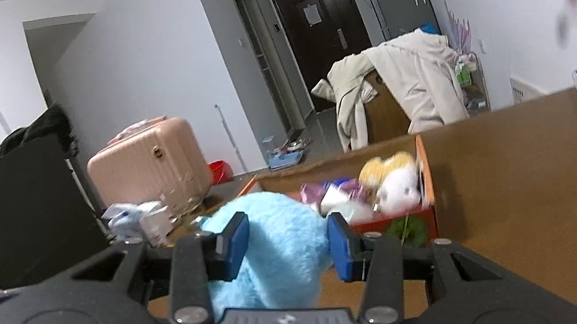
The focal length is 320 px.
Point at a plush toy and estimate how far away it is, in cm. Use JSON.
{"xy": [377, 169], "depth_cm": 50.9}
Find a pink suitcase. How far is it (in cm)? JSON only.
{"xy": [152, 161], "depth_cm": 73.4}
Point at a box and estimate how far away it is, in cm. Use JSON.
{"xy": [346, 165], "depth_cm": 57.0}
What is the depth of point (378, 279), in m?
0.07
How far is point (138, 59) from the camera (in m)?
3.04
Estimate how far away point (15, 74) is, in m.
2.02
